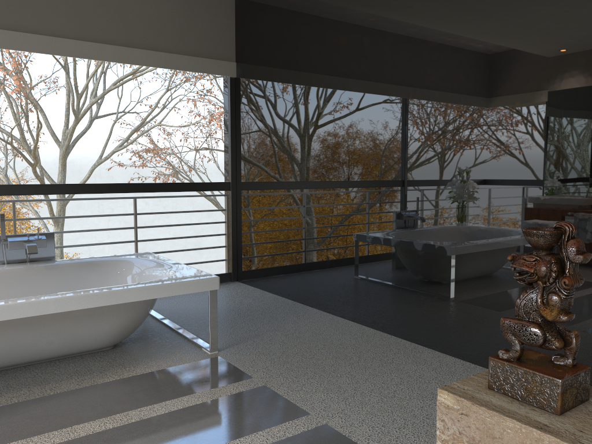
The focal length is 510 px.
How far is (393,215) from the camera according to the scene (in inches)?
143

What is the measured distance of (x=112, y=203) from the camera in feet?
20.8

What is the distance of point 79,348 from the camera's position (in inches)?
127

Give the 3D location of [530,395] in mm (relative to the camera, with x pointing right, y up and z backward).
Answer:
(480, -367, -1051)

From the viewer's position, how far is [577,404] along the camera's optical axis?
3.42 ft

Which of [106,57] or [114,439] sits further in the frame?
[106,57]

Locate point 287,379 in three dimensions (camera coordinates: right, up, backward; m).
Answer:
(-0.05, -0.93, -2.92)

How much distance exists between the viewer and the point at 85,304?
2859 mm

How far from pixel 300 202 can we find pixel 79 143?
10.5ft

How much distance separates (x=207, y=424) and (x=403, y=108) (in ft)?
7.71

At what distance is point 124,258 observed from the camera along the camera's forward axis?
408 centimetres

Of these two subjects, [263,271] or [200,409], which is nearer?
[200,409]

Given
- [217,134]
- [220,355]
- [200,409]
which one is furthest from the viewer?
[217,134]

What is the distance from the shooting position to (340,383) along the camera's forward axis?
2.87m

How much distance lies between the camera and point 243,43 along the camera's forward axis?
17.2 feet

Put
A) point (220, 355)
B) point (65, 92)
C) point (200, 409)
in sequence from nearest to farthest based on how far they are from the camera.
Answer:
point (200, 409)
point (220, 355)
point (65, 92)

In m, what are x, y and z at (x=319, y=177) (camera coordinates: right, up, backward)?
(0.20, 0.33, -4.31)

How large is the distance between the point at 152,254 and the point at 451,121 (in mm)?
2563

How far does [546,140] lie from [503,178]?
0.32m

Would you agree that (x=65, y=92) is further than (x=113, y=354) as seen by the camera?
Yes

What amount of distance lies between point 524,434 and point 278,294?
4.02 metres

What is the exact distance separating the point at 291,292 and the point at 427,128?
2088 millimetres

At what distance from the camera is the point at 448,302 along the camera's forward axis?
10.8 ft
